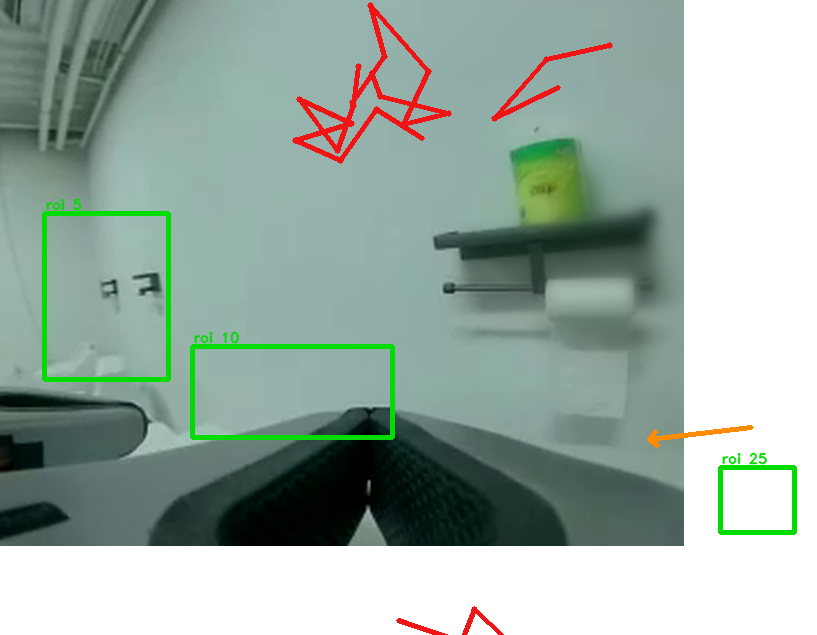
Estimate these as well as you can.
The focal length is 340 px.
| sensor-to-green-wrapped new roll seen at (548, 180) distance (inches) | 14.3 |
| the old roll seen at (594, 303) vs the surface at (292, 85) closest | old roll seen at (594, 303) |
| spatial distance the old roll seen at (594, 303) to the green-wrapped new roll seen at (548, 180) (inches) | 6.4 |
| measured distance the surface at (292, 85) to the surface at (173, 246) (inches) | 39.0 |
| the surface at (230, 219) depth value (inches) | 42.2 |
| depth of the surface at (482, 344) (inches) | 22.0 |
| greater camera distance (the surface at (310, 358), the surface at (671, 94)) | surface at (310, 358) |
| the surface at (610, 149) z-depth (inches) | 14.5 |
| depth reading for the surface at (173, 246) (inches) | 57.7 |
